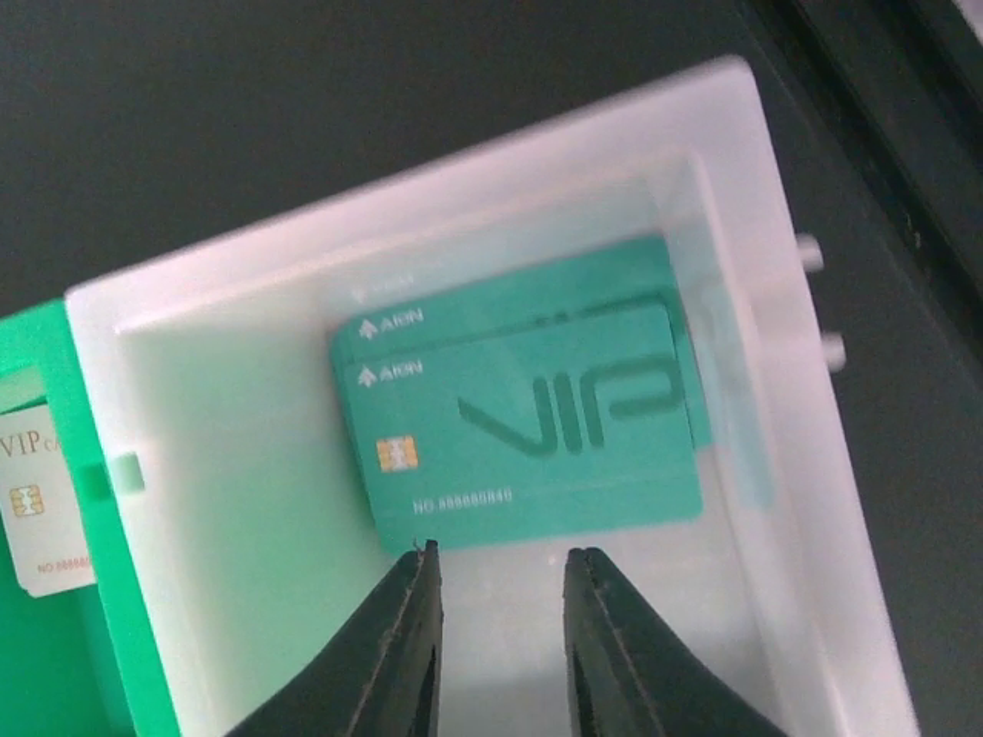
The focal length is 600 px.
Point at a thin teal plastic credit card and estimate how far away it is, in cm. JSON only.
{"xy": [519, 406], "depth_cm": 15.3}
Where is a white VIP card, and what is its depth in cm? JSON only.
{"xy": [39, 505], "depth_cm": 18.0}
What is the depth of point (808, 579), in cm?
8.4
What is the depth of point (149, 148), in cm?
19.3
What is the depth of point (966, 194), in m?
0.146
